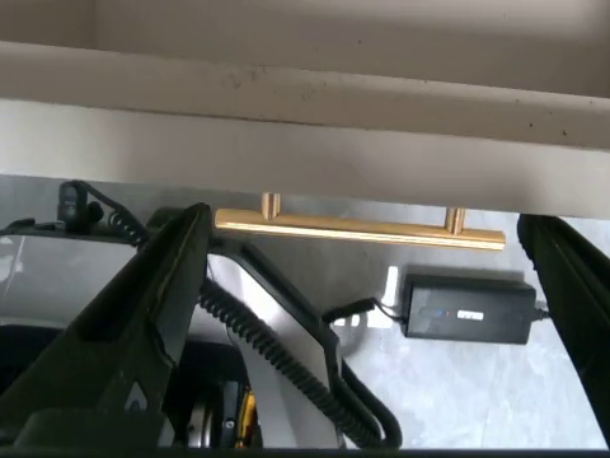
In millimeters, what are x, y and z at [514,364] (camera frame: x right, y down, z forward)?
(340, 221, 649)

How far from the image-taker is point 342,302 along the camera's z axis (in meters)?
0.655

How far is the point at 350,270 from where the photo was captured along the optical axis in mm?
645

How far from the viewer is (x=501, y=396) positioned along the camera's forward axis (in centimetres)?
66.0

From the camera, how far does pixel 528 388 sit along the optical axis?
2.163 ft

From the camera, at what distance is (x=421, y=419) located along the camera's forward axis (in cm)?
68.0

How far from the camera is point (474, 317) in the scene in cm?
61.4

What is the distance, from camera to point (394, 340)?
2.116 feet

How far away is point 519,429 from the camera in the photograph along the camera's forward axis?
0.685 metres

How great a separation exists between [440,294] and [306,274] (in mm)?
206

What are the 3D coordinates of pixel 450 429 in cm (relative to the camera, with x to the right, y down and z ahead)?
(24.6, 33.9, 68.4)

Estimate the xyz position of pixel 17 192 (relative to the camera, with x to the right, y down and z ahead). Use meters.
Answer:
(-0.428, -0.054, 0.651)

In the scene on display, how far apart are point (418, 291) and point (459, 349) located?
124 mm

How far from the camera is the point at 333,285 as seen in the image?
2.142 ft
